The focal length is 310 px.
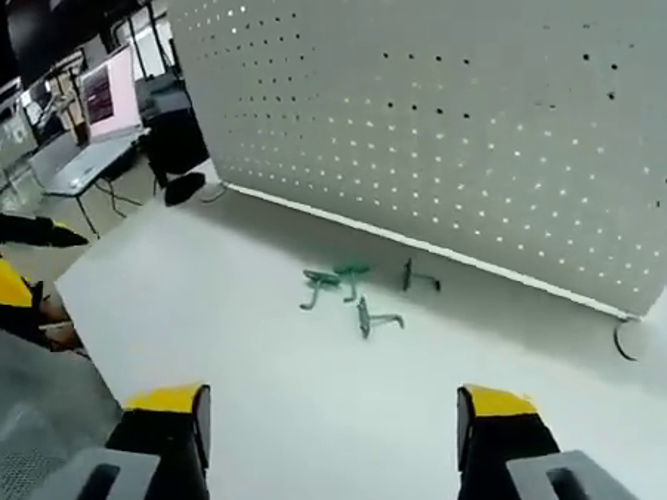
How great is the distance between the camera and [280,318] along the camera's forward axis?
33.3cm

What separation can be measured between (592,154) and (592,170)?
1.6 cm

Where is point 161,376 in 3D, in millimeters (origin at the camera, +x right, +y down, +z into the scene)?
(-189, 141, 288)

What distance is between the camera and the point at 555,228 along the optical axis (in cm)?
25.6

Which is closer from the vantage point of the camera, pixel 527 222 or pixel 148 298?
pixel 527 222

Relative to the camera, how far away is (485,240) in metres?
0.32

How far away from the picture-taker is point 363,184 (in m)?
0.38

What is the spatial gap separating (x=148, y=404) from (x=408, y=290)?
29.4cm

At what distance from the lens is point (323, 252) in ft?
1.32

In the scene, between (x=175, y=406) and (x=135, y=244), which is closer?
(x=175, y=406)

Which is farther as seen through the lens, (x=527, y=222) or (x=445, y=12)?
(x=527, y=222)

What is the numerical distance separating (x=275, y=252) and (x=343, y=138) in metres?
0.17

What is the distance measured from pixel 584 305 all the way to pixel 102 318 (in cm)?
63.7

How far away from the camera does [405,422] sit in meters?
0.23

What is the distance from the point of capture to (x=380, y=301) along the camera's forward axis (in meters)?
0.34

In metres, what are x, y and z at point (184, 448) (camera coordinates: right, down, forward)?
(-0.041, 0.055, 0.066)

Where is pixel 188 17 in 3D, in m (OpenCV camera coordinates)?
(-0.215, -0.345, 0.331)

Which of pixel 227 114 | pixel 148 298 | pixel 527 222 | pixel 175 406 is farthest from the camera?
pixel 227 114

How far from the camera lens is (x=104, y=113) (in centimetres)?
65.2

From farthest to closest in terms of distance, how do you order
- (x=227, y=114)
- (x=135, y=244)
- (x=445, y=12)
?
(x=135, y=244)
(x=227, y=114)
(x=445, y=12)

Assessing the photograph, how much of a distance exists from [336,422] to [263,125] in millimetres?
376

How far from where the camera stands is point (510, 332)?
0.28 meters

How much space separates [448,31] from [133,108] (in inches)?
28.95
